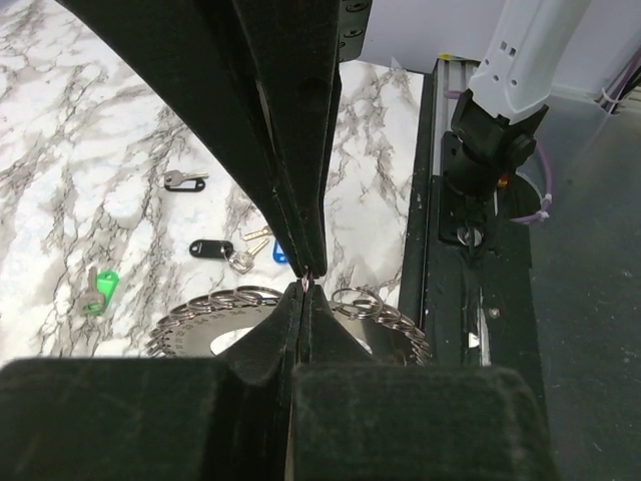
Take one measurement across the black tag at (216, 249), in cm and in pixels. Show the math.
Physical size: about 4.9 cm
Edge pixels: (189, 248), (233, 250)
Apparent size = sqrt((233 - 189)^2 + (250 - 248)^2) = 44 px
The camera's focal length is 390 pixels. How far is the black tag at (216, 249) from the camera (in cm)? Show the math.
Distance = focal length * physical size / apparent size = 390 * 4.9 / 44 = 43.4 cm
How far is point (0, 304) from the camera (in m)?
0.376
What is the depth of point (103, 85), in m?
0.567
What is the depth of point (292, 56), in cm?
8.3
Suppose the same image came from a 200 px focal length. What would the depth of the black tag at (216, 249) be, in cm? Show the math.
Distance = focal length * physical size / apparent size = 200 * 4.9 / 44 = 22.3 cm
